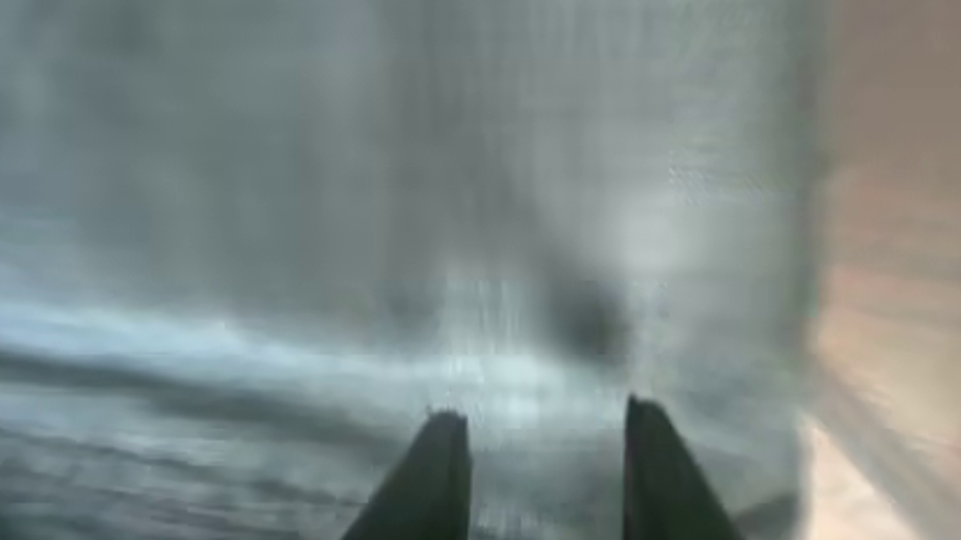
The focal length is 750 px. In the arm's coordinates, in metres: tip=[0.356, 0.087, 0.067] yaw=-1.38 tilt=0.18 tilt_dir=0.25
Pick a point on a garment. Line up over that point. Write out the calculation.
Garment: at (297, 59)
Where the gripper would land: (519, 255)
Error right in the image ≈ -0.046 m
Error up in the image ≈ 0.042 m
Image right, in the arm's axes = (cos(yaw), sin(yaw)) = (cos(-1.38), sin(-1.38)) = (0.190, -0.982)
Image up, in the arm's axes = (-sin(yaw), cos(yaw)) = (0.982, 0.190)
Move = error right × image right + error up × image up = -0.046 × (0.190, -0.982) + 0.042 × (0.982, 0.190) = (0.033, 0.053) m
Goal = tip + move = (0.356, 0.087) + (0.033, 0.053) = (0.389, 0.140) m
Length of the move = √(0.033² + 0.053²) = 0.062 m
Lined up already (within 0.02 m)? 0.062 ≥ 0.02, so no
